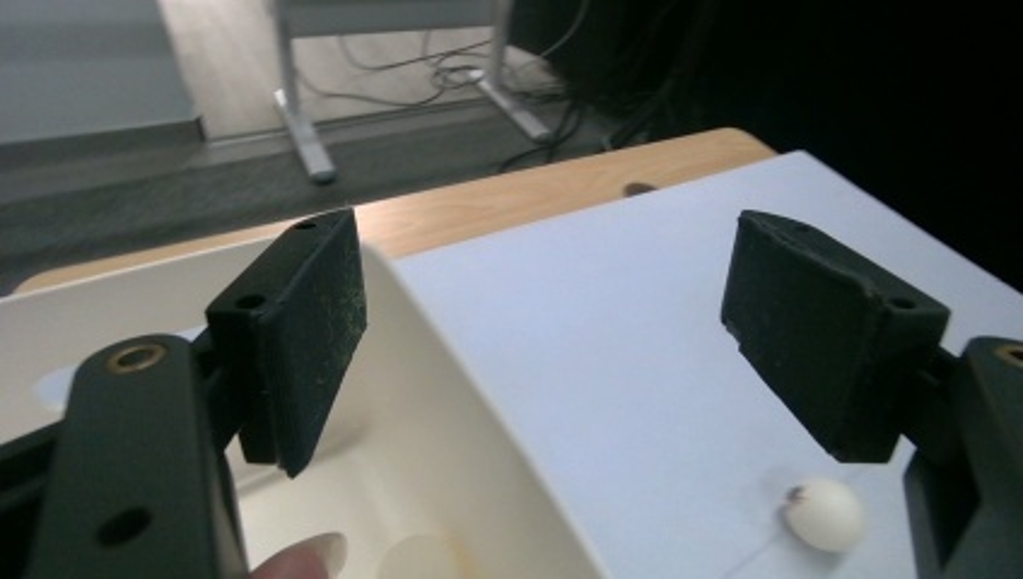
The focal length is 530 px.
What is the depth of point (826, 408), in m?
0.084
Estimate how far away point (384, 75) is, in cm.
215.0
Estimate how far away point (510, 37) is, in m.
2.105
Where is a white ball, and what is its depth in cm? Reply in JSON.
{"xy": [826, 515], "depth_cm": 28.7}
